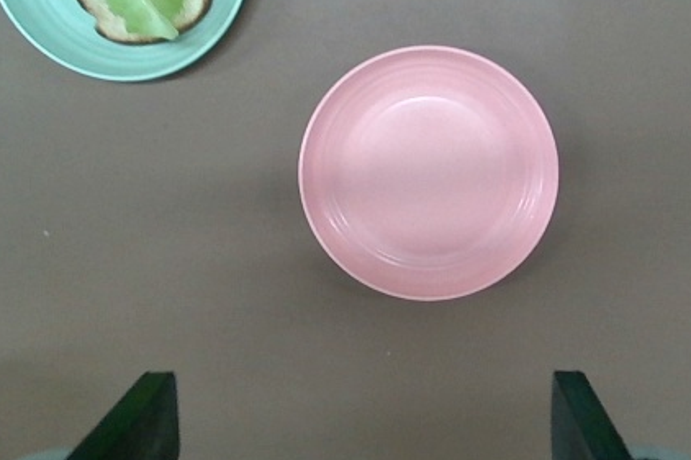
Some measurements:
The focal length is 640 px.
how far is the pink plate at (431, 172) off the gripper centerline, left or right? Looks like 3.0 centimetres right.
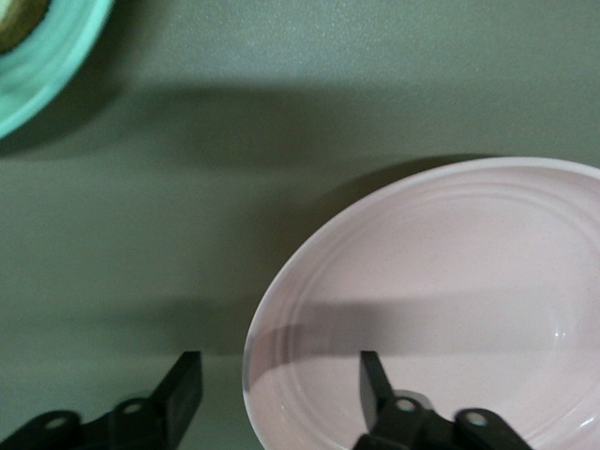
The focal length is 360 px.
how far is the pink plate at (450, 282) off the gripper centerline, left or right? Looks like 7.7 centimetres right.
